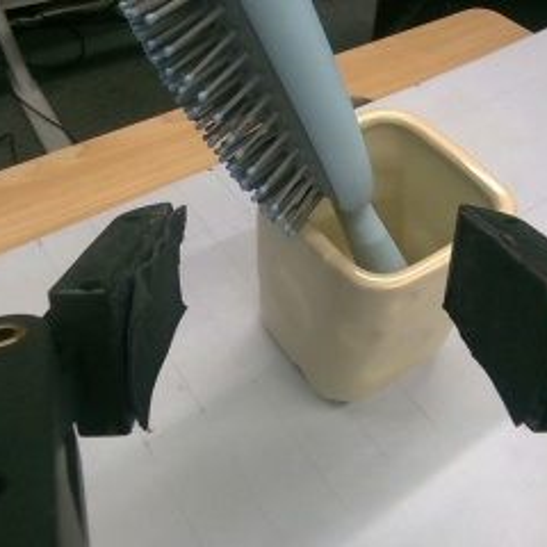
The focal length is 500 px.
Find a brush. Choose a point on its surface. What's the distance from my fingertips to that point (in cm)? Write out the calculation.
Where the fingertips would meet: at (311, 252), depth ≈ 10.8 cm
Brush: at (240, 53), depth ≈ 12.3 cm
Forward = object depth − fingertip depth = 12.3 − 10.8 = 1.5 cm
Right of the fingertips ≈ -1.7 cm
Down from the fingertips ≈ -5.0 cm
Total distance = √(forward² + right² + down²) = √(1.5² + (-1.7)² + (-5.0)²) = 5.5 cm
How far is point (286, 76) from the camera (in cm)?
12.3
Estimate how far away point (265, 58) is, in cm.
12.1
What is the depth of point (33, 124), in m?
1.370
